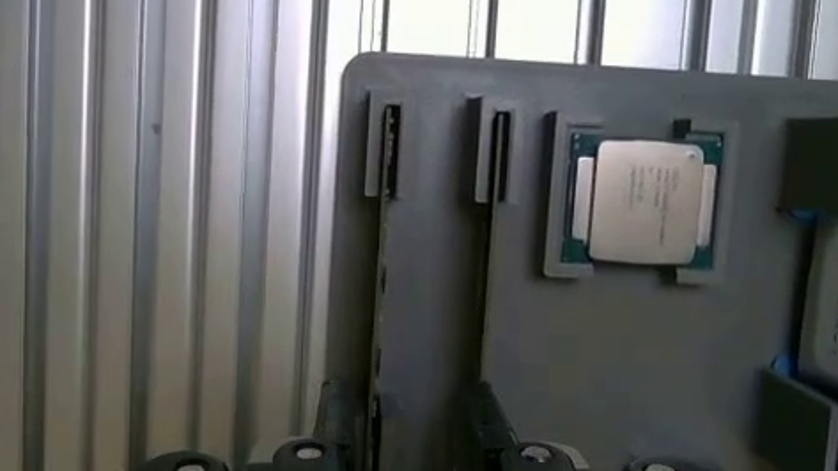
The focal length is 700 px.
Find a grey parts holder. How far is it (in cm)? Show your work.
Pixel: (624, 362)
Endpoints: (331, 283), (798, 308)
Apparent span = √((798 − 331)² + (308 − 283)²) = 468 px
True span ≈ 17.3 cm
Distance = focal length × true span ÷ apparent span = 700 × 17.3 ÷ 468 = 25.9 cm
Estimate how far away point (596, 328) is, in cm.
25.4
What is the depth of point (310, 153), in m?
0.26
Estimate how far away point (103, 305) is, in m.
0.26
